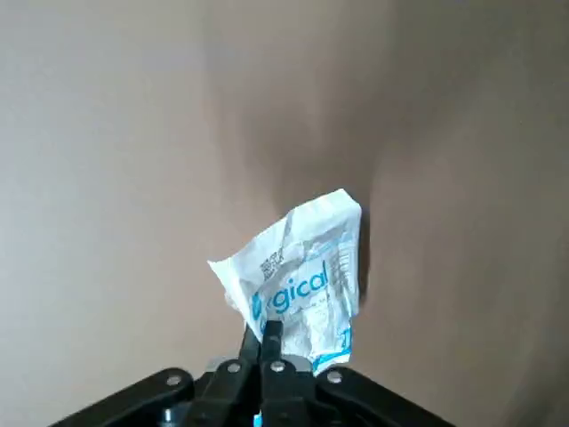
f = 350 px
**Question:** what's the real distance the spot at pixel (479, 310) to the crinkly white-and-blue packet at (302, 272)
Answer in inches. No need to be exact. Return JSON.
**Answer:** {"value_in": 8}

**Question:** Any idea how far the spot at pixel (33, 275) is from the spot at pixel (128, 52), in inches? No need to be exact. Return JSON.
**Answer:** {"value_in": 4}

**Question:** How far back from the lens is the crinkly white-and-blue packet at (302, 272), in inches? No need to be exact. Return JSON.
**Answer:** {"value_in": 6}

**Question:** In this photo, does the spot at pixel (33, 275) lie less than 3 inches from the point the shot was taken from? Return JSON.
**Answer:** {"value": false}

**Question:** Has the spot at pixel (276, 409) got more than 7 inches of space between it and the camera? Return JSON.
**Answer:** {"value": false}

